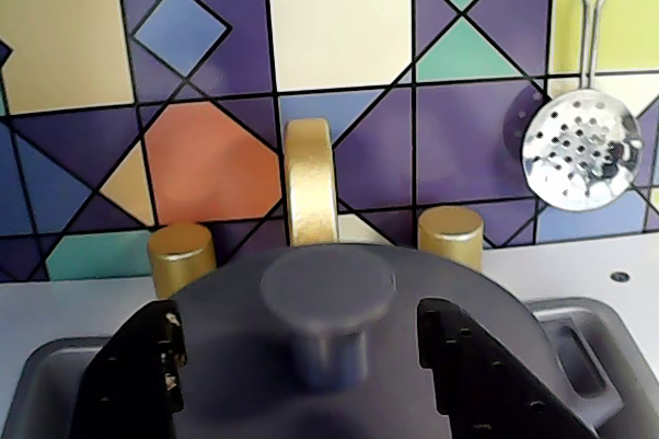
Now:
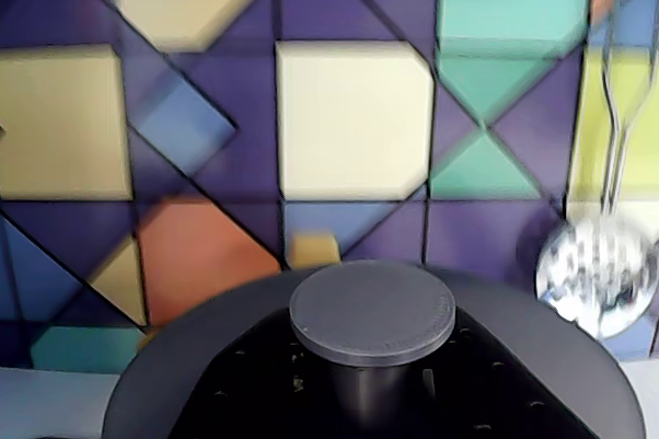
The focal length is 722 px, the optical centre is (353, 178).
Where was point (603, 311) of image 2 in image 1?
[590, 182]
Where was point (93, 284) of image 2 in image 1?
[102, 190]
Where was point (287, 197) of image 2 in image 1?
[280, 89]
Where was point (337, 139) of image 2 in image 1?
[324, 31]
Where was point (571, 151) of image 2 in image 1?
[549, 33]
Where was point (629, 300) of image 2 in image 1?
[615, 173]
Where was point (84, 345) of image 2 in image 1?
[101, 251]
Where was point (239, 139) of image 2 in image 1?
[231, 38]
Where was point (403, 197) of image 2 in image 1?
[389, 82]
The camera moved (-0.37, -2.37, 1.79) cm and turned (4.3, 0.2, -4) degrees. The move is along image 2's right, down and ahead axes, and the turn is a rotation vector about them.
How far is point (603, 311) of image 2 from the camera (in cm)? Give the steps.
Match in image 1: (590, 182)
Lens distortion: too large to triangulate
Depth: about 30.2 cm
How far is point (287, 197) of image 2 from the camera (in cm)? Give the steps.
Match in image 1: (280, 89)
Lens distortion: small
With the camera's turn undone = (280, 89) rotated by (-4.3, -0.2, 4) degrees = (282, 139)
Disparity in y = 139 - 197 = -58 px
Pixels from centre = 139 - 178 = -39 px
Depth = (focal length * move down - pixels from centre * move ahead) / disparity = (722 * (-2.37) - (-39) * 1.79) / (-58) = (-1711.14 - (-69.81)) / (-58) = -1641.33 / (-58) = 28.3 cm
